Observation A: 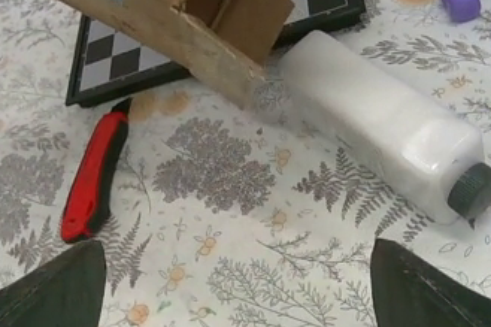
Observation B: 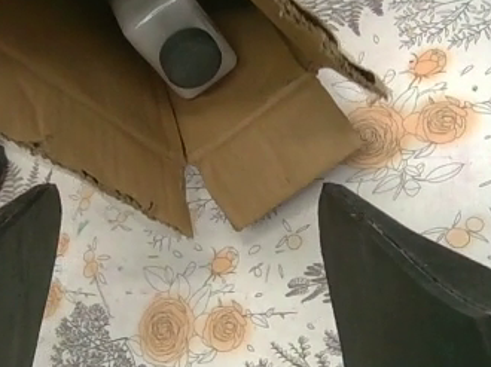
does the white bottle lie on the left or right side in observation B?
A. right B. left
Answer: B
